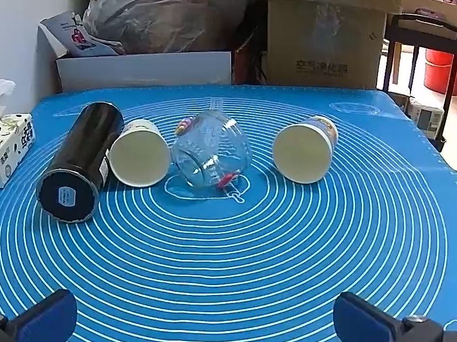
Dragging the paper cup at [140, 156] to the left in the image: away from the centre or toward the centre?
away from the centre
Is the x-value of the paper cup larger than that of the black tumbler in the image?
yes
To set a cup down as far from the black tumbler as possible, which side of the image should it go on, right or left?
right
